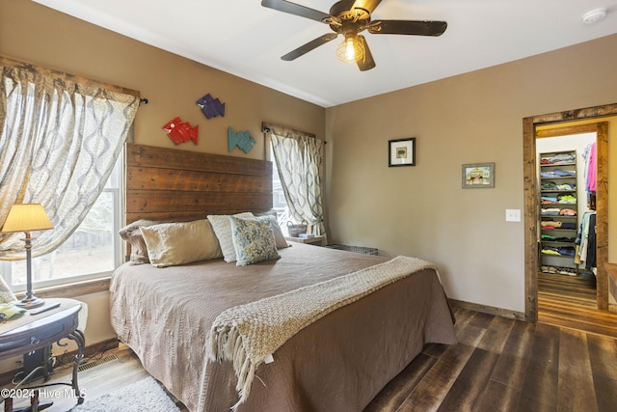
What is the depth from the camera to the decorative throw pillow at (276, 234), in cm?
321.5
